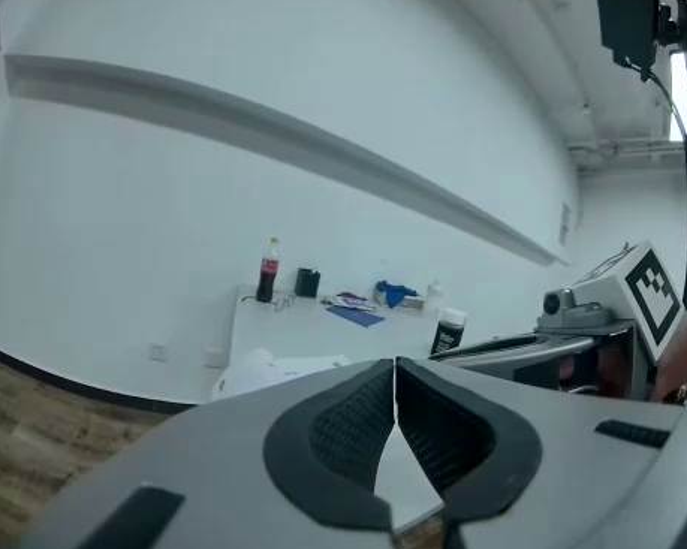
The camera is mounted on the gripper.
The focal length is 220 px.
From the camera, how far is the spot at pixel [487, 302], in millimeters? 1789mm
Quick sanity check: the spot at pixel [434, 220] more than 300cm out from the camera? nope
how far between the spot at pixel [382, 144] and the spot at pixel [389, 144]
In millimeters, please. 44mm
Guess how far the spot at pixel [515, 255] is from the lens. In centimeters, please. 185.7cm
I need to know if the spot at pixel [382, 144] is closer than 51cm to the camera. nope
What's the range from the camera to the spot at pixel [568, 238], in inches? 85.4in
